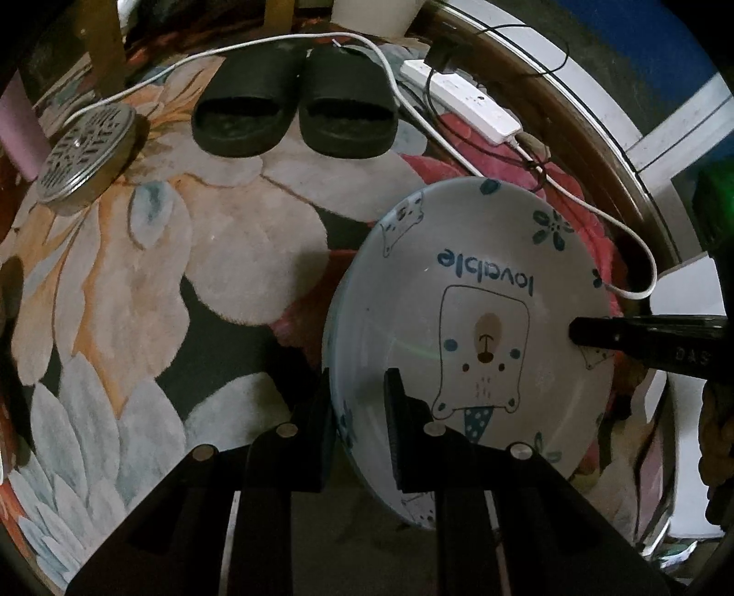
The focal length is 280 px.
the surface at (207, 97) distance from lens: 7.0 inches.
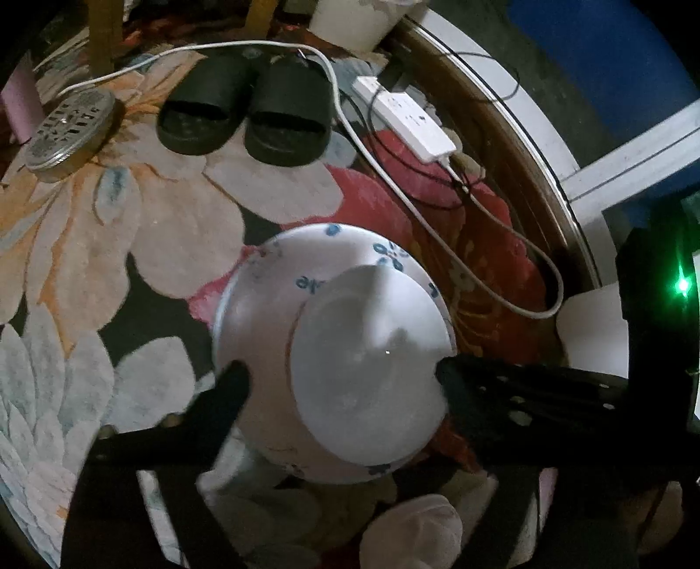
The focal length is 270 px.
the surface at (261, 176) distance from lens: 9.6 inches.
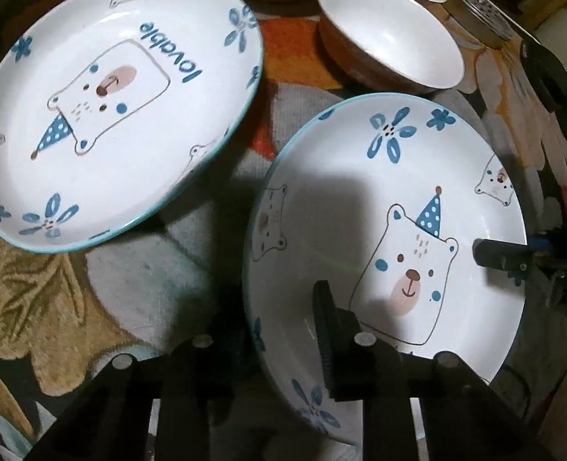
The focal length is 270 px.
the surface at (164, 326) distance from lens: 4.8 inches.
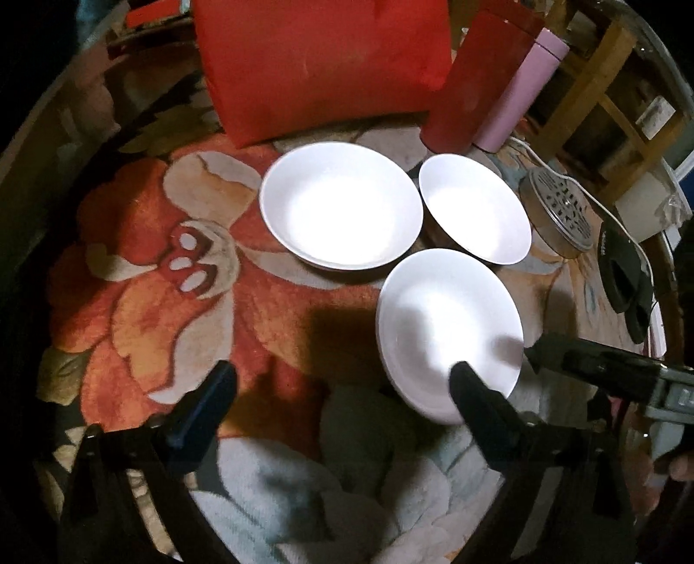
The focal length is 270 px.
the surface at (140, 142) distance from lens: 8.5 inches.
